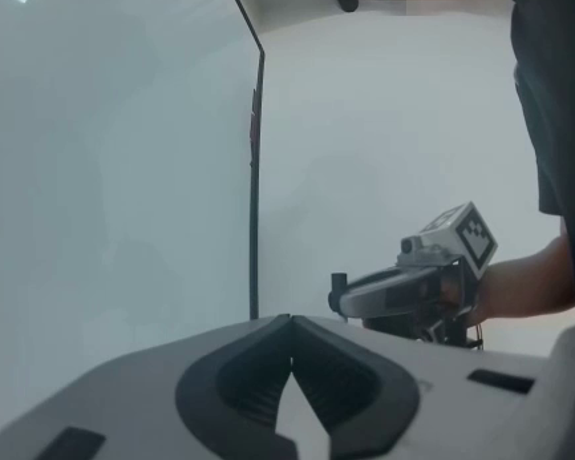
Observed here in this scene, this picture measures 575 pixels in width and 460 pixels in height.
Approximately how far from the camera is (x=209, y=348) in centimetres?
6.4

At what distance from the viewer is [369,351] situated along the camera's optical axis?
63 millimetres

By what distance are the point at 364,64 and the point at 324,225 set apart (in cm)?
76.4

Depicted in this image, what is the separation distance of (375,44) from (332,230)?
37.74 inches

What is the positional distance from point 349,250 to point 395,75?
763 mm

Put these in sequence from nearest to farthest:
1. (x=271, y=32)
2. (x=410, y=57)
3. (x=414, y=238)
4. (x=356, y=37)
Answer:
(x=414, y=238) < (x=410, y=57) < (x=356, y=37) < (x=271, y=32)

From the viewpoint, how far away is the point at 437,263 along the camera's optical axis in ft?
0.577

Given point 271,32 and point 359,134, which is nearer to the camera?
point 359,134

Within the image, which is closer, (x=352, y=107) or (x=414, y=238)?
(x=414, y=238)

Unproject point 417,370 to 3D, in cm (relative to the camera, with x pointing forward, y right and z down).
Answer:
(4.7, 3.8, 4.3)

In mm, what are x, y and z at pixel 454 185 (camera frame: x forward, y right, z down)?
(512, 529, -134)

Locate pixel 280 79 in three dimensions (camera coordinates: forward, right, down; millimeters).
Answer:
(814, -34, -723)

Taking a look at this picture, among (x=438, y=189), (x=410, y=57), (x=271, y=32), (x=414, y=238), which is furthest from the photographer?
(x=271, y=32)

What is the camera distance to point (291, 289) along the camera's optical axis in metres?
0.611

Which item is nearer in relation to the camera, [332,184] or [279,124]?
[332,184]

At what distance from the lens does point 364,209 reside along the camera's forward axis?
1.935ft

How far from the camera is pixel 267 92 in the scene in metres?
0.817

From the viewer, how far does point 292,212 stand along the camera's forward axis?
0.658 m

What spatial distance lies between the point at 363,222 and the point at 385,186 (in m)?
0.138

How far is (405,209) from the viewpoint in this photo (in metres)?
0.551

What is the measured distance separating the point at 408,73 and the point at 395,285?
0.937m

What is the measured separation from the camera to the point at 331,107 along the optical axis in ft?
2.289

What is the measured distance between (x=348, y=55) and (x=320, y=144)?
0.550m
